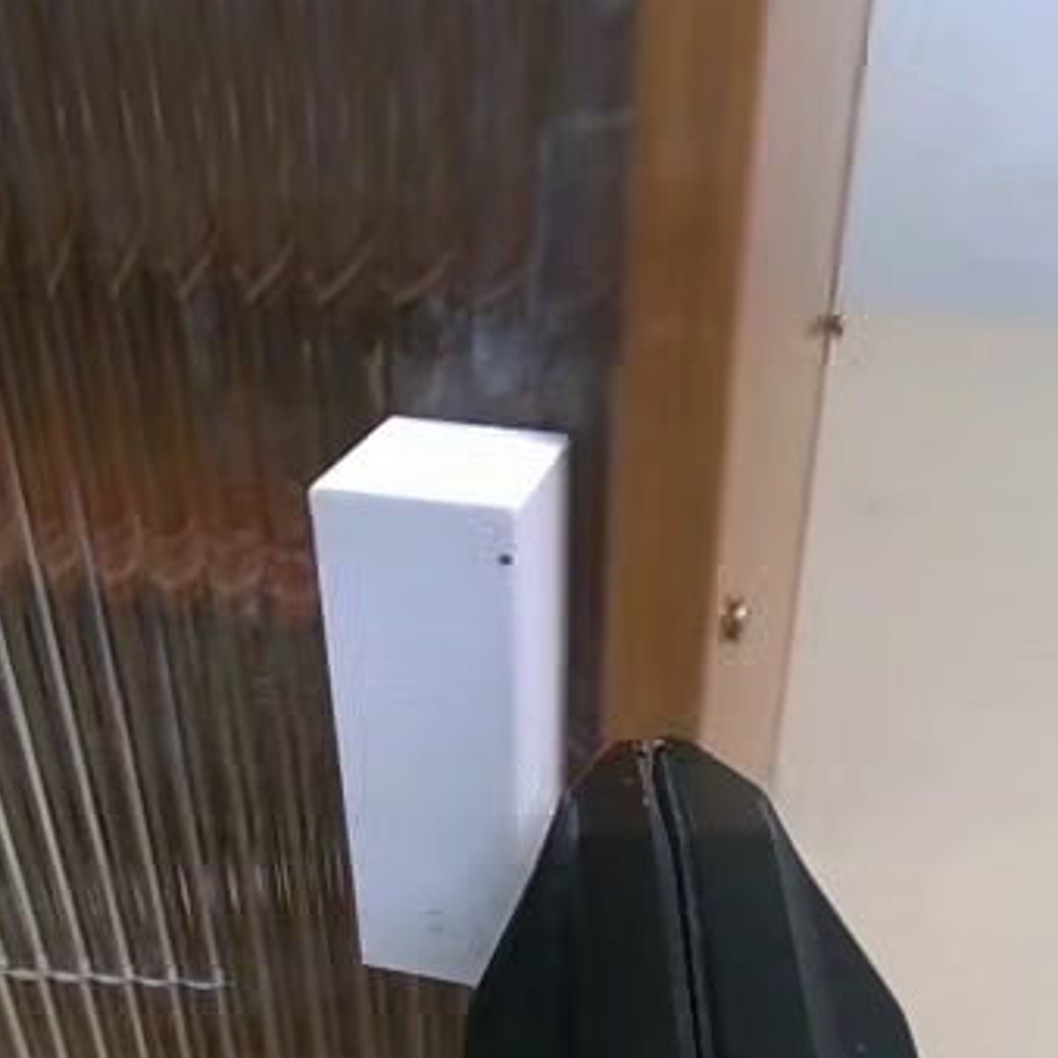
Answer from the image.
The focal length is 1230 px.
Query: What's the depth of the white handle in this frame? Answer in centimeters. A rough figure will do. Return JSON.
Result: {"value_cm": 10}
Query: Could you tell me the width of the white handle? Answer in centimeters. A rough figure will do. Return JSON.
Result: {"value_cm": 2}
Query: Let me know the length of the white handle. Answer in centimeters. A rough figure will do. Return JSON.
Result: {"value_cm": 5}
